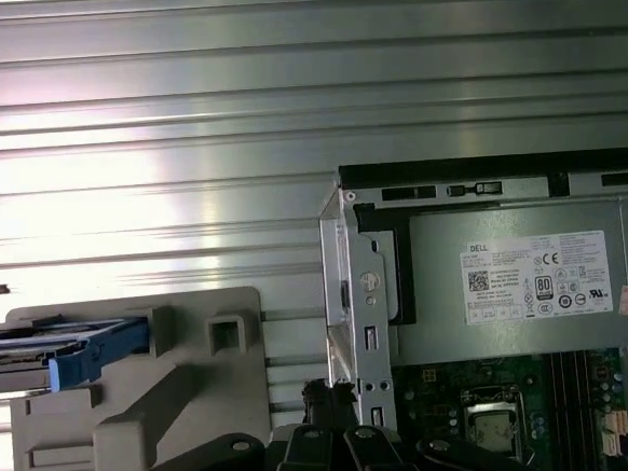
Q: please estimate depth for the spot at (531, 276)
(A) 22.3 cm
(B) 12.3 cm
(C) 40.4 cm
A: (A) 22.3 cm
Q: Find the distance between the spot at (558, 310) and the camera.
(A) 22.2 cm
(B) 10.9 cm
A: (A) 22.2 cm
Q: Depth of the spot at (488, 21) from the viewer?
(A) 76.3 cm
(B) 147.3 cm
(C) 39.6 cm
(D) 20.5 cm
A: (C) 39.6 cm
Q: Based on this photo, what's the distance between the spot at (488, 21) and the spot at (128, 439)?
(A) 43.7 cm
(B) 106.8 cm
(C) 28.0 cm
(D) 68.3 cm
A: (A) 43.7 cm
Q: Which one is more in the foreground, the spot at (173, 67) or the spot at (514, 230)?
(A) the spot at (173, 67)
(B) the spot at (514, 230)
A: (B) the spot at (514, 230)
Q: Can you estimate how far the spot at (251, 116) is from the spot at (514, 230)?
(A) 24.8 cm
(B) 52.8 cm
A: (A) 24.8 cm
